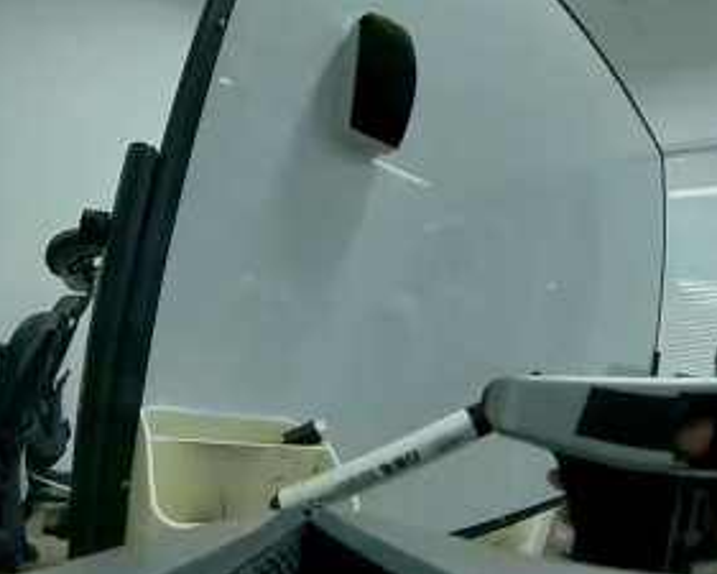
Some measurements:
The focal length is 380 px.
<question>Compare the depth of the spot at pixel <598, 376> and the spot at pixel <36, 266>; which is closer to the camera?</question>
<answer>The spot at pixel <598, 376>.</answer>
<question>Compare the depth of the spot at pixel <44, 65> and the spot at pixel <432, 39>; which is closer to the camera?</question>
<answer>The spot at pixel <432, 39>.</answer>
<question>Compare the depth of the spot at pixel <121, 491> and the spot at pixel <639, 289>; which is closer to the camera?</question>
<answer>The spot at pixel <121, 491>.</answer>
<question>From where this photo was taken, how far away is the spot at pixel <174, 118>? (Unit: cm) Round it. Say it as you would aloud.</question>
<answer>Twenty-three centimetres.</answer>
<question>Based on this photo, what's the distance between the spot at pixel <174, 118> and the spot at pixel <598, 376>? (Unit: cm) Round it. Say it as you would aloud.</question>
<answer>Seventy-five centimetres.</answer>
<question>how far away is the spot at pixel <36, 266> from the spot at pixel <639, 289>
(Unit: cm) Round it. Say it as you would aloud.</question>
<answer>Two hundred twenty-two centimetres.</answer>
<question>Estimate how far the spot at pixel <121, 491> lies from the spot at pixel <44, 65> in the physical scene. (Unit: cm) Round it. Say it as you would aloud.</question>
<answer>Two hundred twenty-three centimetres.</answer>
